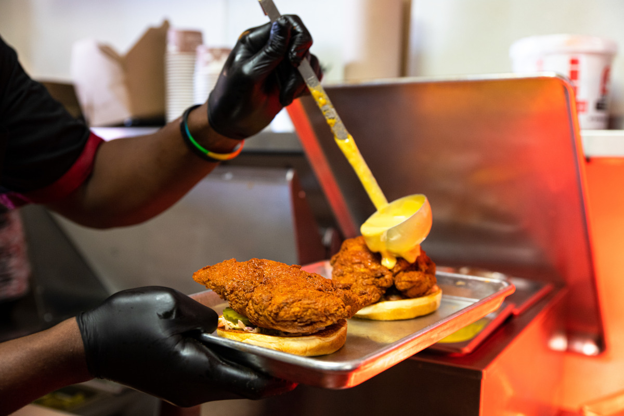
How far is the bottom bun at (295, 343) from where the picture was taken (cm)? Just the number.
63.2
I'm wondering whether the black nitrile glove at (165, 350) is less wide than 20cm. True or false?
True
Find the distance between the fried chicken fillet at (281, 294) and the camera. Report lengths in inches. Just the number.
25.4
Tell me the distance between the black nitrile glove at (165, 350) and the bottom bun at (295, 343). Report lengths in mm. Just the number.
117
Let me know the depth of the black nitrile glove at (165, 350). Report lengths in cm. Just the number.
63.4
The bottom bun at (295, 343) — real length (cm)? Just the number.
11.6
